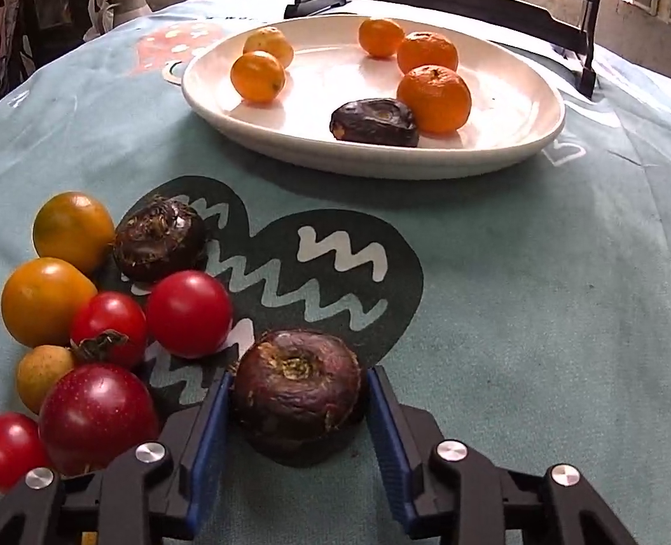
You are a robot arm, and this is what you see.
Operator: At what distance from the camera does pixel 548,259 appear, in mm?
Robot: It's 161 mm away.
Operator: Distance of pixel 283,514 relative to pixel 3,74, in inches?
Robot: It's about 81.0 in.
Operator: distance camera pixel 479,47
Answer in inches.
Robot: That's 11.1 in.
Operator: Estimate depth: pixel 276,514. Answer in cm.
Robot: That's 10.0 cm.
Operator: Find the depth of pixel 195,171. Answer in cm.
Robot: Pixel 195,171 sits about 19.9 cm away.
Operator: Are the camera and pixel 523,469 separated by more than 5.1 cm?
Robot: yes
